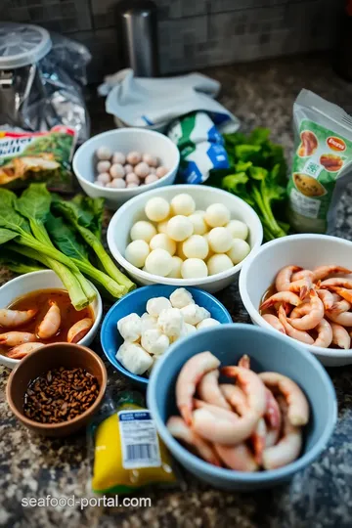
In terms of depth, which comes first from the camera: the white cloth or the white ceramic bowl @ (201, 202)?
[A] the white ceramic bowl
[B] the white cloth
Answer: A
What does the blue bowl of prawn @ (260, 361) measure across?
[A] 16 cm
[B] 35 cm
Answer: A
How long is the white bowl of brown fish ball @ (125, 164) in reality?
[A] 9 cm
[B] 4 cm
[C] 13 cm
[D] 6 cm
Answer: C
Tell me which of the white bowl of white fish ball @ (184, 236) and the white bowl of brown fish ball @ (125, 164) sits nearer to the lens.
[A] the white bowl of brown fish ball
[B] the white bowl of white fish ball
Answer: B
